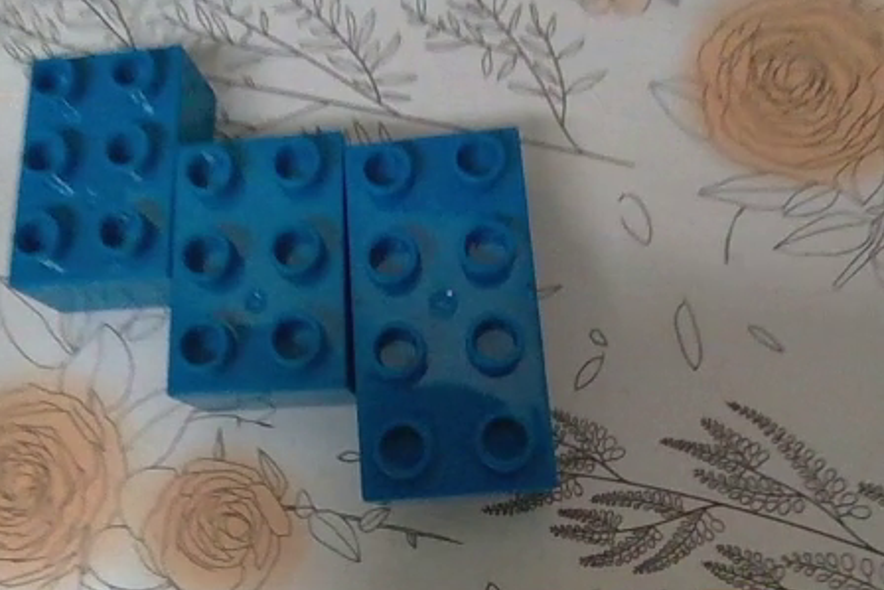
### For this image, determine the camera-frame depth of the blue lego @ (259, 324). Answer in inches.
roughly 5.2 in

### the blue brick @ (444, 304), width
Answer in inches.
roughly 1.2 in

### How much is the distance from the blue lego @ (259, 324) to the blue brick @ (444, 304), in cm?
roughly 3.2 cm

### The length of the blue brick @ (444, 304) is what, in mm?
roughly 62 mm

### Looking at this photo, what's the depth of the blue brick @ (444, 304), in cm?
roughly 12.9 cm

